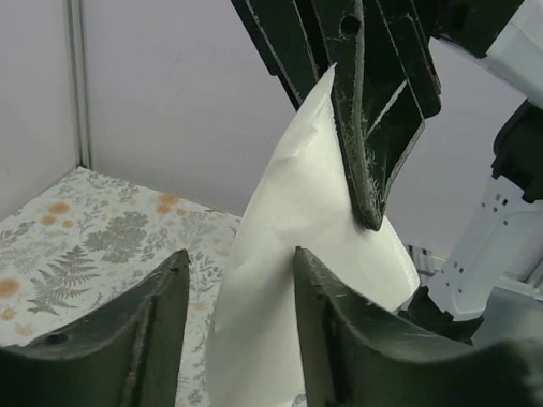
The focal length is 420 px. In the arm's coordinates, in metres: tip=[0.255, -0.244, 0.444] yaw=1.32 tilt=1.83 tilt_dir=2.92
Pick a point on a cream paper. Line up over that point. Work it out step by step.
Cream paper: pixel (299, 208)
Where the gripper would land: (240, 260)
Error right in the picture ~ 0.020 m
Error up in the picture ~ 0.008 m
Picture right, in the arm's axes = (cos(yaw), sin(yaw)) = (cos(1.32), sin(1.32)) = (0.248, 0.969)
Picture up, in the arm's axes = (-sin(yaw), cos(yaw)) = (-0.969, 0.248)
Move = error right * picture right + error up * picture up = 0.020 * (0.248, 0.969) + 0.008 * (-0.969, 0.248) = (-0.003, 0.021) m
Goal = tip + move = (0.255, -0.244) + (-0.003, 0.021) = (0.252, -0.223) m
Length of the move = sqrt((-0.003)**2 + 0.021**2) = 0.021 m
Lined up before the move (within 0.02 m)? 0.021 >= 0.02, so no
